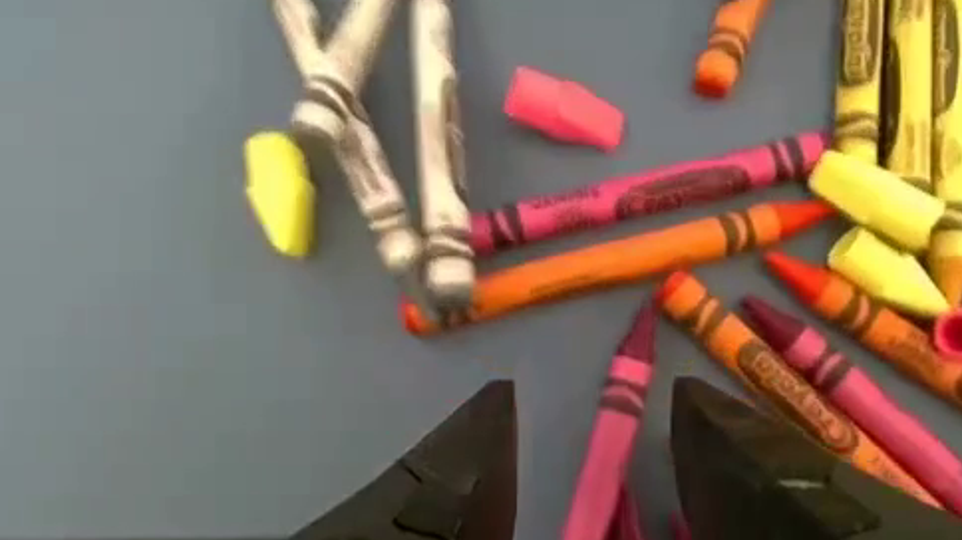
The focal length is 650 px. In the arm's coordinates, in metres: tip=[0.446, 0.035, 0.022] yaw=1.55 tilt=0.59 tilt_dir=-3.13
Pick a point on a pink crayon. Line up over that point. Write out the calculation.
Pink crayon: pixel (597, 479)
Spot straight below the gripper: (584, 425)
Gap right in the image ≈ 0.002 m
Gap up in the image ≈ -0.011 m
Image right, in the arm's axes = (cos(yaw), sin(yaw)) = (cos(1.55), sin(1.55)) = (0.021, 1.000)
Image up, in the arm's axes = (-sin(yaw), cos(yaw)) = (-1.000, 0.021)
Move = gap right · image right + gap up · image up = 0.002 · (0.021, 1.000) + (-0.011) · (-1.000, 0.021) = (0.011, 0.002) m
New position = tip + move = (0.446, 0.035) + (0.011, 0.002) = (0.457, 0.037) m
Distance to move = √(0.011² + 0.002²) = 0.011 m
Already lined up (within 0.02 m)? 0.011 < 0.02, so yes
